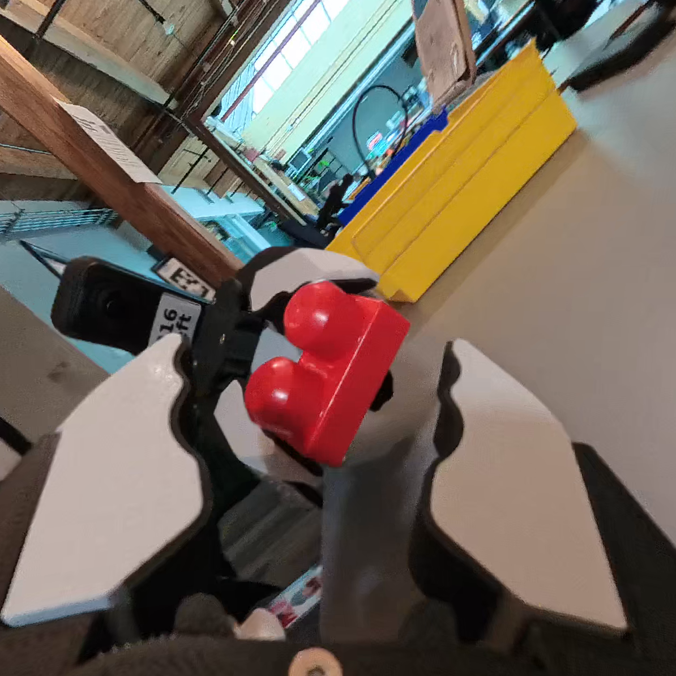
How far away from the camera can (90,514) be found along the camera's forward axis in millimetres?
70

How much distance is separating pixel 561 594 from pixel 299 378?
11.0 centimetres

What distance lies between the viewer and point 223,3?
5.01 m

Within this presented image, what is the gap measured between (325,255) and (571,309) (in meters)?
0.16

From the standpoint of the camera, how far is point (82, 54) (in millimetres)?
3801

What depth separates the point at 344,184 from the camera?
132.4 cm

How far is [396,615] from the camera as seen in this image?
0.650 ft

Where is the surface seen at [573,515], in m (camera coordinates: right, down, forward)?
(0.038, 0.029, 0.075)

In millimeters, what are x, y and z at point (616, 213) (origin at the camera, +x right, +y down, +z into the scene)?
(185, -81, 319)

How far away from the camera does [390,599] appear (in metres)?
0.21

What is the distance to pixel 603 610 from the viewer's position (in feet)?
0.20

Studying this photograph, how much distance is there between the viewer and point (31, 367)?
12.789 ft

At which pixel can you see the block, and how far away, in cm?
[325,372], 16.9 cm
